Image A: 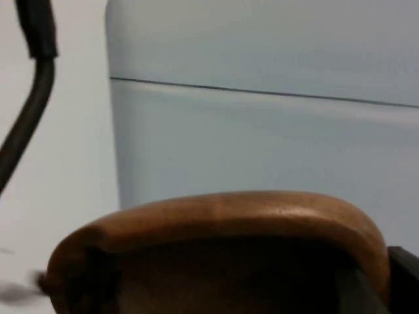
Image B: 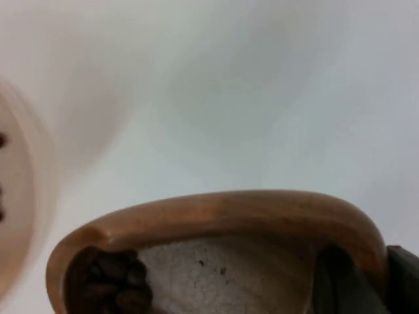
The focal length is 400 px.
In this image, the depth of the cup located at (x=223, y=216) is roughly 10.0 centimetres.
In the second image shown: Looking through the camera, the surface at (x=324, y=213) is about 9.9 centimetres away.
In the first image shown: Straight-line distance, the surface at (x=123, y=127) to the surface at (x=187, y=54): 16.4 centimetres.
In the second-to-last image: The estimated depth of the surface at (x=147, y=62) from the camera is 55.3 centimetres.
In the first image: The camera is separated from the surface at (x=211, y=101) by 52.5 centimetres.
